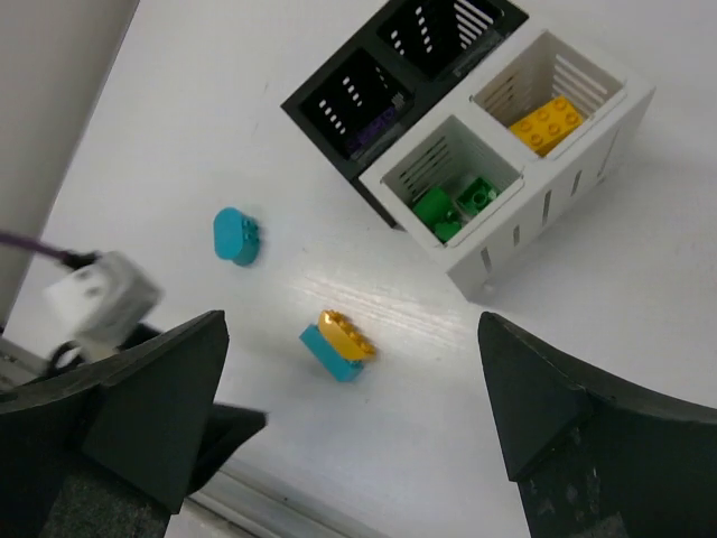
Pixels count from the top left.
hey which is further back, point 110,405 or point 199,53
Tell me briefly.
My answer is point 199,53.

I'd like the distance from the camera to point 623,260. Give it in cm. Tell me briefly.
Estimated at 39.0 cm.

what is distance of point 297,73 to the camera
Give it in cm. Tell me briefly.
The depth is 55.5 cm.

Measured from the camera, is point 309,370 farther than point 595,325?
Yes.

